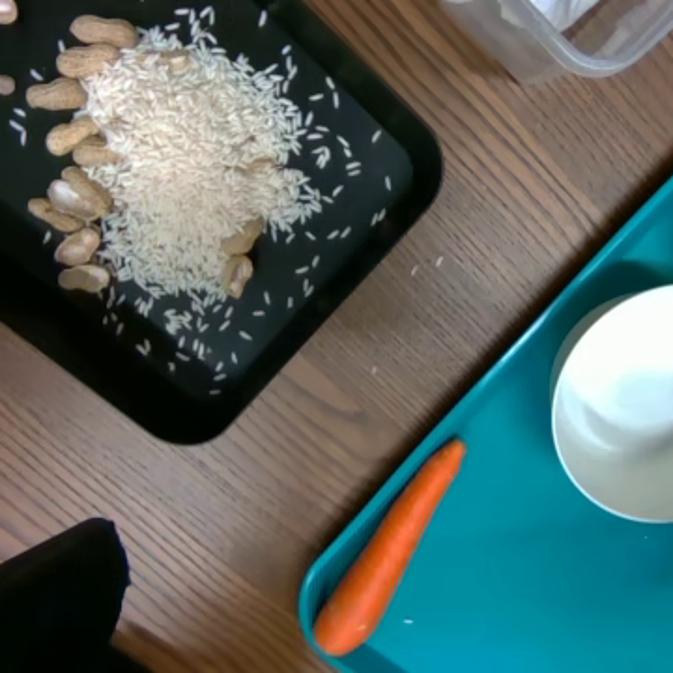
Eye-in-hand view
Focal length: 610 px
Question: Moving sideways at a steady speed, the teal plastic tray @ (548, 587) would exit the picture quickest by heading which way, right or left?
Answer: Right.

Question: If the teal plastic tray @ (548, 587) were knocked straight sideways toward the closer of the photo's left and right edges, which edge would it head for, right or left?
Answer: Right.

